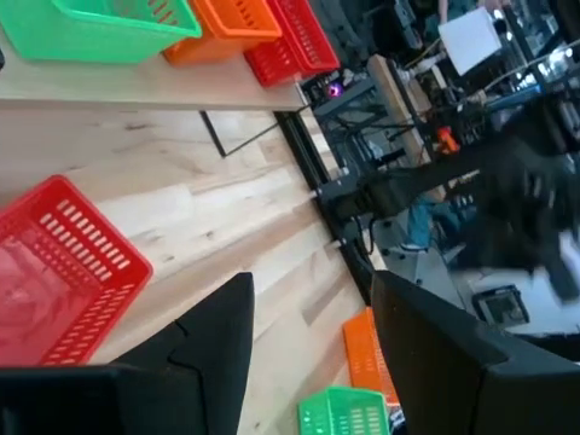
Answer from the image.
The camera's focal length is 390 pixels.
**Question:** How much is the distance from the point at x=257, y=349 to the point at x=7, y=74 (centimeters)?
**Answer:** 39.2 cm

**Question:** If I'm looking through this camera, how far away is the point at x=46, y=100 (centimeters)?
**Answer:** Approximately 21.8 cm.

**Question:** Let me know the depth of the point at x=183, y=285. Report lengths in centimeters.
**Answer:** The camera is 43.4 cm from the point at x=183, y=285.

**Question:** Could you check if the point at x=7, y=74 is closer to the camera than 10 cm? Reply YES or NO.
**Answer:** NO

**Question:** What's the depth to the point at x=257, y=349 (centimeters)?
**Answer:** 49.0 cm from the camera.

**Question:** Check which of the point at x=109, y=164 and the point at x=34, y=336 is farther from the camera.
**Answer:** The point at x=109, y=164, it's more distant.

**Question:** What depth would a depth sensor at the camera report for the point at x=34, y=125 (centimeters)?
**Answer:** 36.1 cm.

